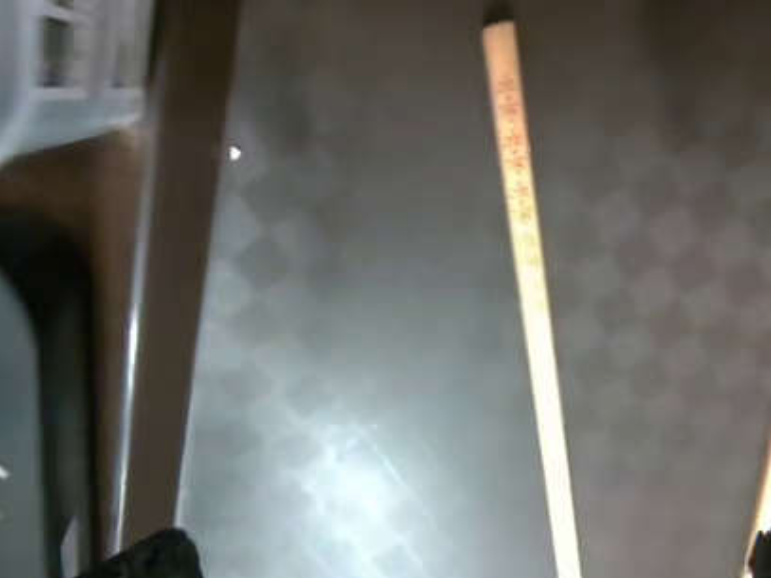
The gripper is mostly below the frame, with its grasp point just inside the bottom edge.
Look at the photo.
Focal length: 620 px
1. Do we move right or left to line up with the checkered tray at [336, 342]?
left
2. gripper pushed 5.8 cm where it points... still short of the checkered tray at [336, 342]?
yes
